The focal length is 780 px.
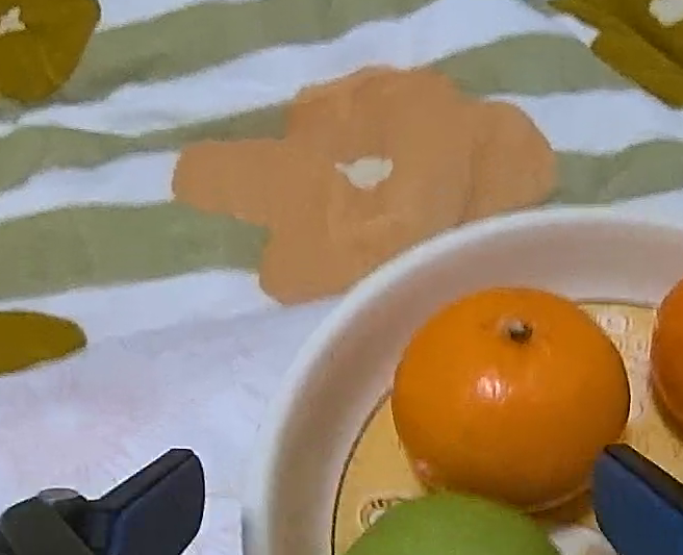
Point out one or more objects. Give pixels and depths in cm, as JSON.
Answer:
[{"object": "white bowl", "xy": [312, 357], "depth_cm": 21.2}]

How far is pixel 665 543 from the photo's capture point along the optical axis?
109 millimetres

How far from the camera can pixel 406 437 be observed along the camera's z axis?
0.196 metres

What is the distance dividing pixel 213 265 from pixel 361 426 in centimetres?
32.6

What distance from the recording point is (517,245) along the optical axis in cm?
24.2

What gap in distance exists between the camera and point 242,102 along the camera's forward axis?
65.5 cm

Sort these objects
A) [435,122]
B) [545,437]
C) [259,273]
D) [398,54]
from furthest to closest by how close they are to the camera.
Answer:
[398,54] > [435,122] > [259,273] > [545,437]

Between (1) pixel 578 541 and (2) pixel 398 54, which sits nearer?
(1) pixel 578 541

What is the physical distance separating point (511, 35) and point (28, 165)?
0.435 m

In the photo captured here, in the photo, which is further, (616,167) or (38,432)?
(616,167)

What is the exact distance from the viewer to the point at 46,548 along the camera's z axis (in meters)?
0.088

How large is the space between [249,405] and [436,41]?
501 mm

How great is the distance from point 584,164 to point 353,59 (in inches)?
8.92

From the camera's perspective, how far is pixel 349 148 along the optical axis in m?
0.604

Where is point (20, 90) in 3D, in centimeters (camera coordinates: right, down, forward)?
(-32.2, -18.6, 71.4)

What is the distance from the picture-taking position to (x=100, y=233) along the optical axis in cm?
55.3

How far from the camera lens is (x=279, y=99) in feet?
2.144

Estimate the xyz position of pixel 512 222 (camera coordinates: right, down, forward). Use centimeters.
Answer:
(5.4, -1.7, 24.1)
